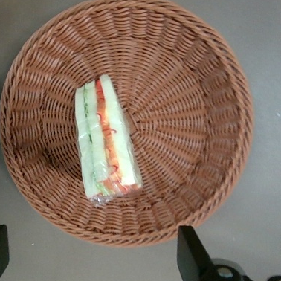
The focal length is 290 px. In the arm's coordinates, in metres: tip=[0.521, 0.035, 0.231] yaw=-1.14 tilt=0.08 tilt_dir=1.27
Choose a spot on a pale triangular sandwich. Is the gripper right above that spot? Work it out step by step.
Pale triangular sandwich: pixel (105, 140)
Going straight down, the gripper lands at: (109, 180)
Gap right in the image: about -0.006 m
Gap up in the image: about 0.035 m
Image right, in the arm's axes = (cos(yaw), sin(yaw)) = (cos(-1.14), sin(-1.14)) = (0.418, -0.909)
Image up, in the arm's axes = (-sin(yaw), cos(yaw)) = (0.909, 0.418)
Move = gap right * image right + gap up * image up = -0.006 * (0.418, -0.909) + 0.035 * (0.909, 0.418) = (0.029, 0.020) m
Goal = tip + move = (0.521, 0.035) + (0.029, 0.020) = (0.550, 0.055) m
Distance to move = sqrt(0.029^2 + 0.020^2) = 0.035 m
Lined up (within 0.02 m)? 0.035 >= 0.02, so no
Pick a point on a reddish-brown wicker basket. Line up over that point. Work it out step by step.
Reddish-brown wicker basket: pixel (189, 51)
Going straight down, the gripper lands at: (109, 180)
Gap right in the image: about 0.089 m
Gap up in the image: about 0.131 m
Image right, in the arm's axes = (cos(yaw), sin(yaw)) = (cos(-1.14), sin(-1.14)) = (0.418, -0.909)
Image up, in the arm's axes = (-sin(yaw), cos(yaw)) = (0.909, 0.418)
Move = gap right * image right + gap up * image up = 0.089 * (0.418, -0.909) + 0.131 * (0.909, 0.418) = (0.156, -0.026) m
Goal = tip + move = (0.521, 0.035) + (0.156, -0.026) = (0.677, 0.009) m
Distance to move = sqrt(0.156^2 + (-0.026)^2) = 0.158 m
Lined up before moving (within 0.02 m)? 0.158 >= 0.02, so no
